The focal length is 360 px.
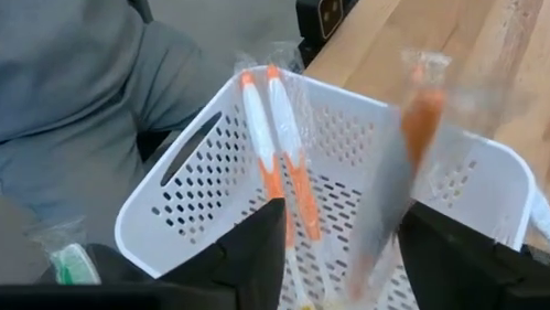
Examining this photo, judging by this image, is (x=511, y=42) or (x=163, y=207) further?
(x=511, y=42)

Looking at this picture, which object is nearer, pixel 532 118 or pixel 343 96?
pixel 343 96

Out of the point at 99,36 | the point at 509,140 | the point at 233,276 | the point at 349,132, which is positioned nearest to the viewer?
the point at 233,276

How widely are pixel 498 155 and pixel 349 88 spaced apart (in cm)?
17.3

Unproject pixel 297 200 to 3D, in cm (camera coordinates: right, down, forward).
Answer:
(1.5, 2.9, 23.1)

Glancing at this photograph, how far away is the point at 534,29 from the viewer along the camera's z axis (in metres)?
0.333

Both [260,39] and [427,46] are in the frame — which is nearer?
[427,46]

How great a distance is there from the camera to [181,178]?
0.237m

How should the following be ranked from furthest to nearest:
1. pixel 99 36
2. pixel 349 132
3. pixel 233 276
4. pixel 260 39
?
pixel 260 39 > pixel 99 36 > pixel 349 132 > pixel 233 276

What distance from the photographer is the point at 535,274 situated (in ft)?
0.187

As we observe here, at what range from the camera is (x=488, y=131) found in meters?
0.284

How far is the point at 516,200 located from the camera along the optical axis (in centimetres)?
17.5

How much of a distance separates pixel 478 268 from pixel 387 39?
13.56 inches

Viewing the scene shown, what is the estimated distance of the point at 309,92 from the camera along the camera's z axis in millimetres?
236

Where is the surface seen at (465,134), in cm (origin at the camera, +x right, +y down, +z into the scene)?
(10.8, -1.2, 19.2)

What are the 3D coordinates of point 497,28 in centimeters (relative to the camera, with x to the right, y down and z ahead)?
(23.0, -13.1, 34.3)

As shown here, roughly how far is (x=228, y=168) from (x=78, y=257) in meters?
0.113

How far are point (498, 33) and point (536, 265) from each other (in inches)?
14.26

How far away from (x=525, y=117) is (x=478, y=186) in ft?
0.422

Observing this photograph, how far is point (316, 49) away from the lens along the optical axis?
14.63 inches

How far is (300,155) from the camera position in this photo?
0.231 meters

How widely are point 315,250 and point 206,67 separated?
0.626m

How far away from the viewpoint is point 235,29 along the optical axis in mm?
1789
